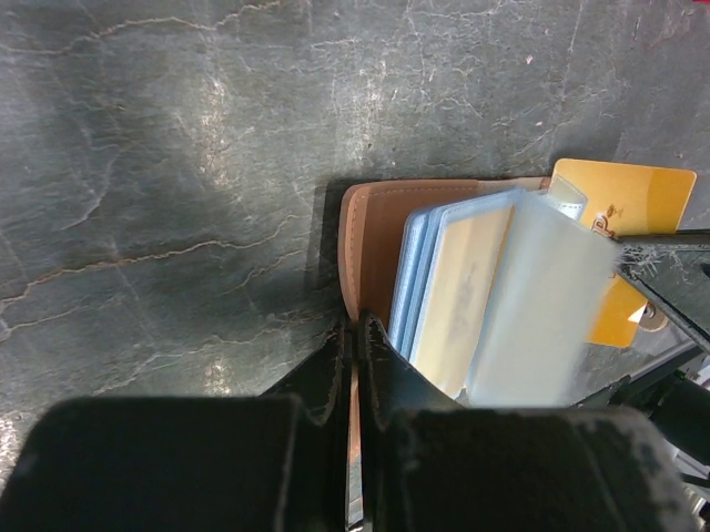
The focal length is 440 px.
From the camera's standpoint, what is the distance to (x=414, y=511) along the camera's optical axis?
1.15 inches

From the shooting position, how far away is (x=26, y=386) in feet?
0.337

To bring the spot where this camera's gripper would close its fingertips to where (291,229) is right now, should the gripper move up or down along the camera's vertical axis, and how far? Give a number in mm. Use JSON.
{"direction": "up", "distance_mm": 30}

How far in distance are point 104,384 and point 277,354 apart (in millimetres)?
50

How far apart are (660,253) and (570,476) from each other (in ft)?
0.611

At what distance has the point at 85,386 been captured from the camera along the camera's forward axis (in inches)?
4.36

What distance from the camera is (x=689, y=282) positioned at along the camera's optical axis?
0.585 feet

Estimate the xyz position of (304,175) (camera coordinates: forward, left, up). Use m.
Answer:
(0.120, 0.016, 0.025)

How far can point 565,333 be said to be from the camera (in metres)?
0.184

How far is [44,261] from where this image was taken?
94 mm

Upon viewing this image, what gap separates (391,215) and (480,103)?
50 mm

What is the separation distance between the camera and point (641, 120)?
209 mm

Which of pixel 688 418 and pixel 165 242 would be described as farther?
pixel 688 418

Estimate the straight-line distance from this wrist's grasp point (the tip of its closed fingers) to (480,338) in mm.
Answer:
67

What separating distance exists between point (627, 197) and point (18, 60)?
0.204 metres

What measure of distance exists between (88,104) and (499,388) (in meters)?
0.181

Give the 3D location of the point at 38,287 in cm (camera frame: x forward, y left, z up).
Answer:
(9.5, 7.2, -0.5)

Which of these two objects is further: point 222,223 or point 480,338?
point 480,338

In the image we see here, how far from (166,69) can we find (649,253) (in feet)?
0.618

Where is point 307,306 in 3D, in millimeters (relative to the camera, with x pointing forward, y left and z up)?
(141, 17, -13)

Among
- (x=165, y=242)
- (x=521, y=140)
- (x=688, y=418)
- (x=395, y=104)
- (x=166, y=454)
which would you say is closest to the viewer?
(x=166, y=454)

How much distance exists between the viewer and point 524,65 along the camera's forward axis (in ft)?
0.491

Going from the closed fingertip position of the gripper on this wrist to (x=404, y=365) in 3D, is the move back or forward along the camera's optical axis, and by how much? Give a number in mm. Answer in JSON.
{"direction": "back", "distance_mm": 52}

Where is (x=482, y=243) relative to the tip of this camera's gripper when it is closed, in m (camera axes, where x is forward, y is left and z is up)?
(0.008, -0.045, 0.028)

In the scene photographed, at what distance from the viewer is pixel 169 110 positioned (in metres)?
0.095

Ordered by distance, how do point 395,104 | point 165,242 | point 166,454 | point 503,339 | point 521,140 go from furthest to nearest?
1. point 503,339
2. point 521,140
3. point 395,104
4. point 165,242
5. point 166,454

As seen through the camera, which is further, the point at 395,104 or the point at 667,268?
the point at 667,268
